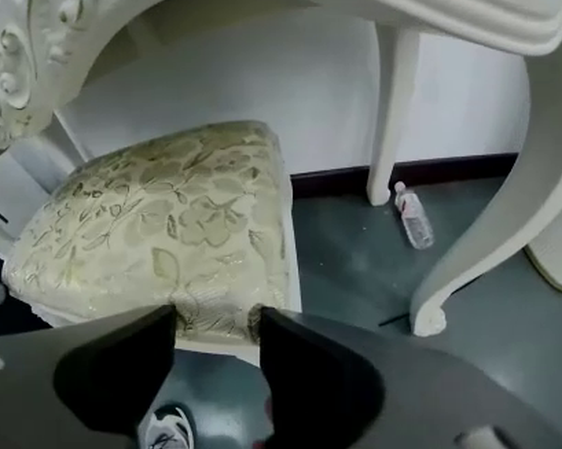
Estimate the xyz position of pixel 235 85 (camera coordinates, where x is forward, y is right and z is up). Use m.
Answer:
(0.417, -0.090, 0.323)

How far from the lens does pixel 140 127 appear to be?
451 mm

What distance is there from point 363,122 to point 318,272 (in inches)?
15.82

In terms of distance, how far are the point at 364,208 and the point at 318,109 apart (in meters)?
0.32

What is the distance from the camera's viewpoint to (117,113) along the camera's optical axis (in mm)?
403

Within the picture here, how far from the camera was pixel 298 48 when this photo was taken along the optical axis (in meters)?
0.37

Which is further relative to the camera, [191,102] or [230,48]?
[191,102]

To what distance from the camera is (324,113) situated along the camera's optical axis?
0.49 m

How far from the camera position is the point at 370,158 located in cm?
60.7

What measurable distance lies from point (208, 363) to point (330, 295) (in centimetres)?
32.1

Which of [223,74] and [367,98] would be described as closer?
[223,74]

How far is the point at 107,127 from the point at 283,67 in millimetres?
516

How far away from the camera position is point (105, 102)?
370 mm

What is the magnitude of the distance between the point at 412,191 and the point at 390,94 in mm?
340

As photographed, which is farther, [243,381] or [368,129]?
[368,129]

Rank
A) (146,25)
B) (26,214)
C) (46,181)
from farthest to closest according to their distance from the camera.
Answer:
(46,181) > (26,214) > (146,25)

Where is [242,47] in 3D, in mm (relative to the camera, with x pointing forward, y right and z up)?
(352, -59, 376)

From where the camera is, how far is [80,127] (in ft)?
1.30

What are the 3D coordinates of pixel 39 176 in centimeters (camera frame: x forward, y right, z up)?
(43.4, -90.4, 18.0)

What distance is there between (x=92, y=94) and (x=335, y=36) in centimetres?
62.0

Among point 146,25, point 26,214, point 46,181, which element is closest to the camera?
point 146,25

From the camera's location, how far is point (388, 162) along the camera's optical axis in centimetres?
50.4

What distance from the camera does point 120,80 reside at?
340 mm
